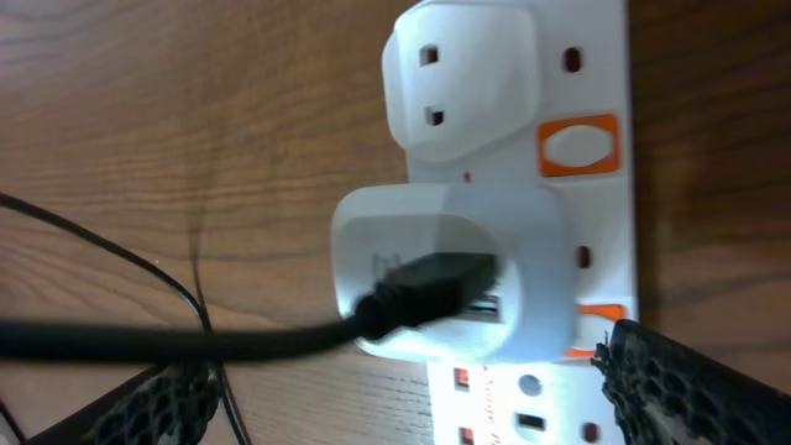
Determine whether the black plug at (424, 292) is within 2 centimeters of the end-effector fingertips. No
